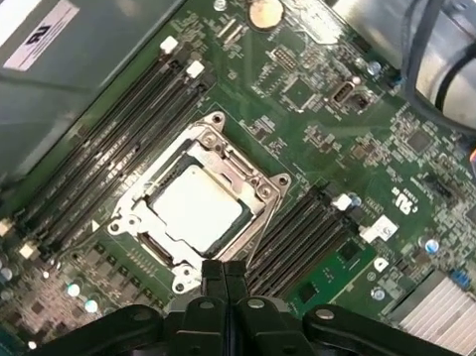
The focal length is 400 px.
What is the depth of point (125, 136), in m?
0.24
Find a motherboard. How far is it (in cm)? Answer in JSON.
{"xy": [256, 137], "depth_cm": 24.3}
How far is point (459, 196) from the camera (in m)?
0.24
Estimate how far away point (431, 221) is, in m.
0.24
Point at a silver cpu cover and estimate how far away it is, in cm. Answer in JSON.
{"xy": [202, 201], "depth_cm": 23.7}
